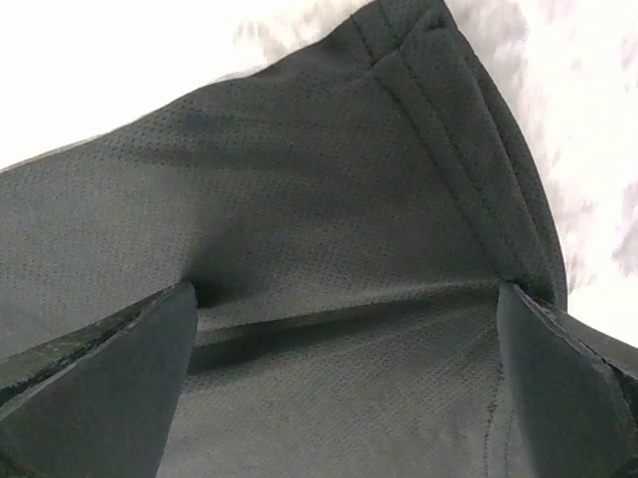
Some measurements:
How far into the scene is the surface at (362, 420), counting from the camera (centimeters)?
That's 17.6 centimeters.
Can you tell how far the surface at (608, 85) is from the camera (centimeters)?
Around 11.4 centimeters.
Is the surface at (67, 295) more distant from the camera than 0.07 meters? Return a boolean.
true
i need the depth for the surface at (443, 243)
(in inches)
Depth: 5.3 inches.
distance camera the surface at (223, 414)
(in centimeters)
I'd estimate 17.9 centimeters.
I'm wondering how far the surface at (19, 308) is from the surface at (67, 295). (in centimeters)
I'd say 1.7 centimeters.
